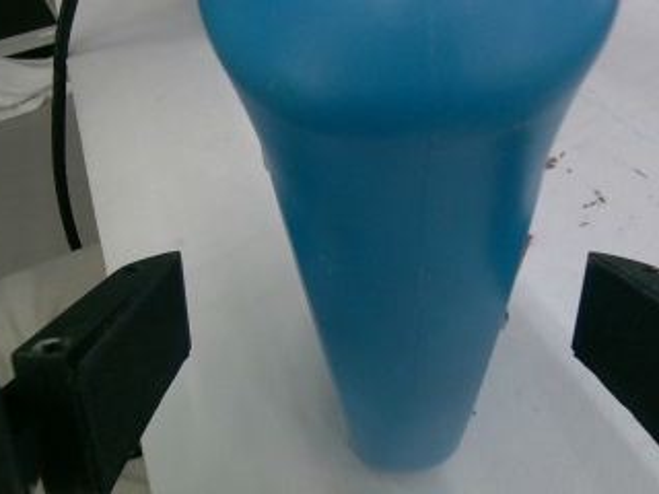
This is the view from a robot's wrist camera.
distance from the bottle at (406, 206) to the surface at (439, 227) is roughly 0.6cm
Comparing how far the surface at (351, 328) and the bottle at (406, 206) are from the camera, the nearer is the bottle at (406, 206).
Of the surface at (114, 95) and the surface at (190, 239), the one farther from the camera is the surface at (114, 95).
